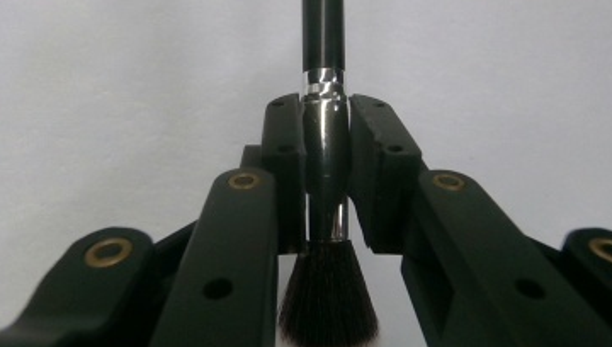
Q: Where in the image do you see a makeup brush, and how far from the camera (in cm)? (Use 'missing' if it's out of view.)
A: column 323, row 140, 10 cm
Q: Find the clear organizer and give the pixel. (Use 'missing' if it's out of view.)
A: missing
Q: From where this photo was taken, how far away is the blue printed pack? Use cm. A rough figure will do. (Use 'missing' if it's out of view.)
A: missing
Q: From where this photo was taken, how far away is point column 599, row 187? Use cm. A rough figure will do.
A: 18 cm.
